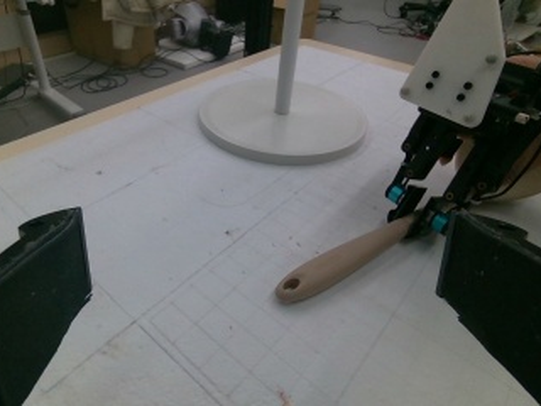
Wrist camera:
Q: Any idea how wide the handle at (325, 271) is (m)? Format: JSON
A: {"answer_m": 0.02}
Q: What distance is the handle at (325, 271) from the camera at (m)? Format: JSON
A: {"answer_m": 0.26}
